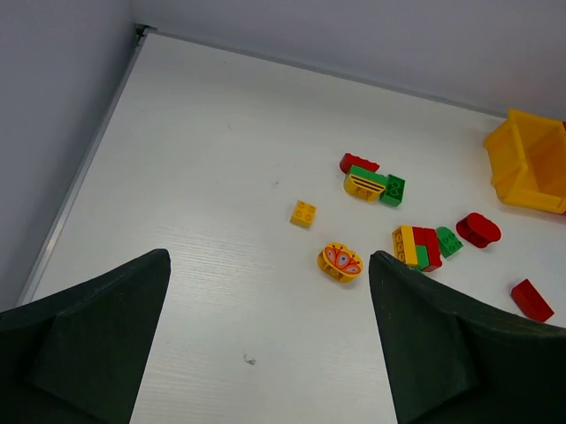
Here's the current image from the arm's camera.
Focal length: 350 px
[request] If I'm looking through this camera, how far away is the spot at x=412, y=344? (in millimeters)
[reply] 99mm.
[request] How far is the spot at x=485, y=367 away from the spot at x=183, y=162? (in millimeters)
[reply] 539mm.
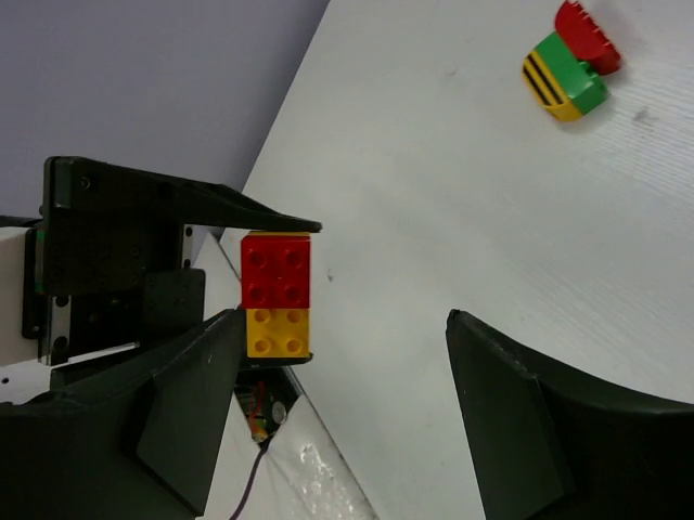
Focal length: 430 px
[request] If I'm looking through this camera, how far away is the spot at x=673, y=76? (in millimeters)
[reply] 306mm.
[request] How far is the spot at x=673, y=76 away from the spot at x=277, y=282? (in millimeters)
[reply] 325mm.
